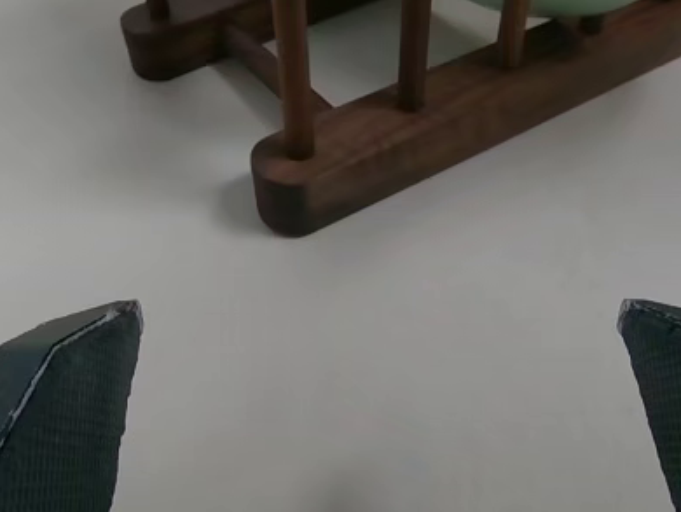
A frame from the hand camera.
The vector from the surface at (418,74) to the surface at (374,402) has a length of 0.096 metres.
Of the surface at (213,262) and the surface at (374,402), the one with the larger depth is the surface at (213,262).
Seen from the camera, the surface at (542,226) lies at a depth of 0.206 metres.
The camera depth at the surface at (468,46) is 0.272 metres.
